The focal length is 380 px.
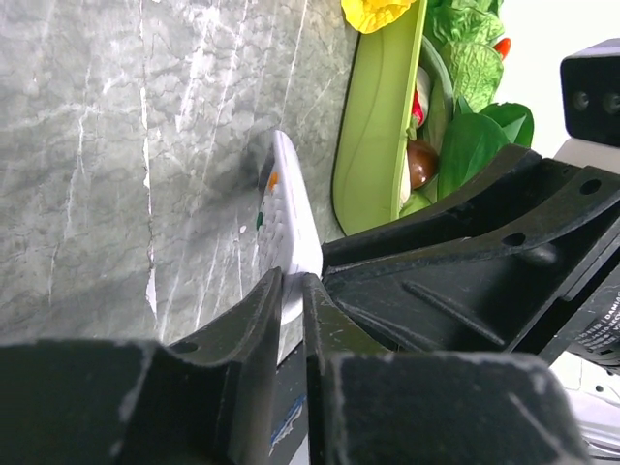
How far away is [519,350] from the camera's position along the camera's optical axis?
0.522 feet

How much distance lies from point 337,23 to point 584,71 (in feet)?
0.929

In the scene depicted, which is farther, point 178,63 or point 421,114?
point 421,114

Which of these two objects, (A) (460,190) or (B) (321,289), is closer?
(B) (321,289)

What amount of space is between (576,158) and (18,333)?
250 millimetres

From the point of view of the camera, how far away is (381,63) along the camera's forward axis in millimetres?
423

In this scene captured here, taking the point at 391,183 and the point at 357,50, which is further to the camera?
the point at 357,50

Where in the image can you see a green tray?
(373, 125)

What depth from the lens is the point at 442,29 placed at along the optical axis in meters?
0.470

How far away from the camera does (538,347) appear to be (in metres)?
0.156

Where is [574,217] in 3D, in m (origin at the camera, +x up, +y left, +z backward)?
(0.006, -0.097, -0.136)

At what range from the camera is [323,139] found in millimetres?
389

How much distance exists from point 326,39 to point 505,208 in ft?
0.881

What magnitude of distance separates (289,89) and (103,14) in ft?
0.570

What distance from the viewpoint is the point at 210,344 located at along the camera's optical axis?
0.254ft

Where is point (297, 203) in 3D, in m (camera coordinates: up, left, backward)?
(0.014, 0.005, -0.168)

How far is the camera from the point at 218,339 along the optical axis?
8.0cm

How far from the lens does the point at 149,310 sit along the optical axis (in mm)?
189
